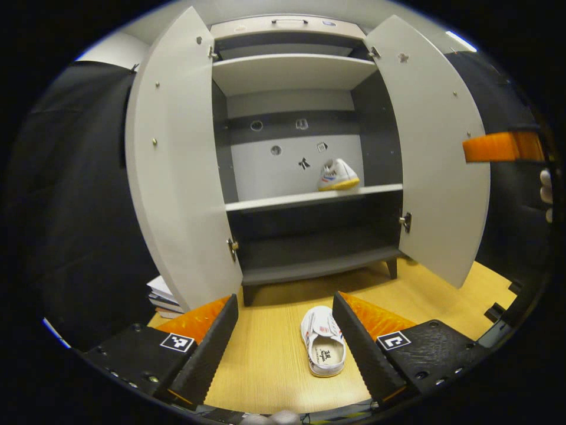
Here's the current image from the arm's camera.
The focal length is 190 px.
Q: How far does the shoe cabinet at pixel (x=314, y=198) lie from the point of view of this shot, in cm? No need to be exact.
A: 41 cm.
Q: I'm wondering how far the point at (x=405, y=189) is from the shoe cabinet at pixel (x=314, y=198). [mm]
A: 262 mm.
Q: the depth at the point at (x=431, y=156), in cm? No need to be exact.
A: 31 cm.
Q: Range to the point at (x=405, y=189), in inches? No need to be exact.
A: 17 in.
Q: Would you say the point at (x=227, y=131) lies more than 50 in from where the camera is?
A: No.
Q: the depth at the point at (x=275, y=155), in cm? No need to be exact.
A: 60 cm.
